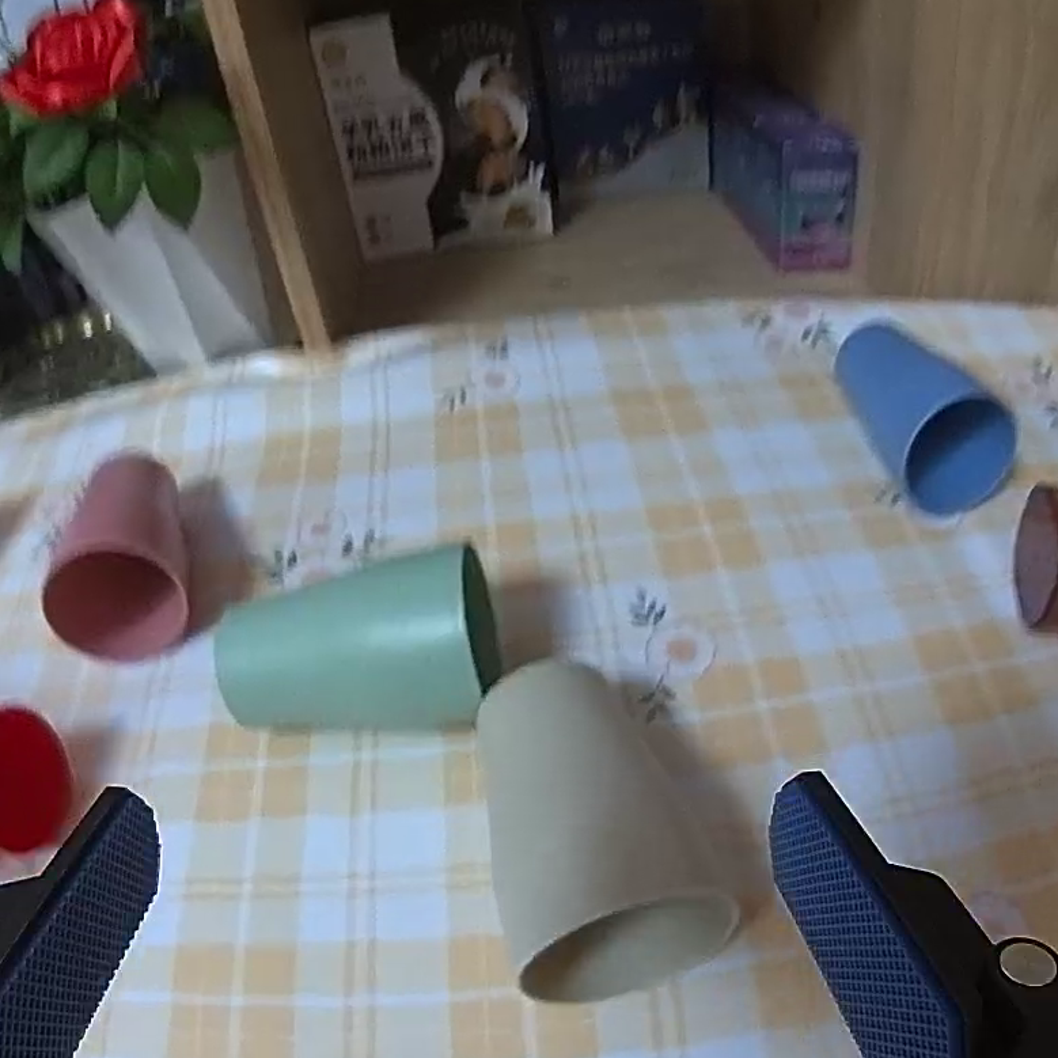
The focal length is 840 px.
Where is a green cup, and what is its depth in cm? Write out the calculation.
Position in the image: (390, 645)
Opposite edges: (339, 576), (374, 728)
Span in pixels = √((374 - 339)² + (728 - 576)²) = 156 px
Real span ≈ 6.0 cm
Distance = focal length × real span / span in pixels = 840 × 6.0 / 156 = 32.3 cm
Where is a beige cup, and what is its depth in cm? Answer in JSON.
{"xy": [609, 891], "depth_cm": 21.6}
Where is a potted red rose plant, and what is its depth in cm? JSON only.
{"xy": [88, 131], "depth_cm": 38.2}
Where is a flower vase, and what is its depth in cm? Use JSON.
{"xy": [186, 296], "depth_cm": 51.5}
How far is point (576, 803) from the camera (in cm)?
24.3
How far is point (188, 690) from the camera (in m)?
0.38
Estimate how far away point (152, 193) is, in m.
0.38
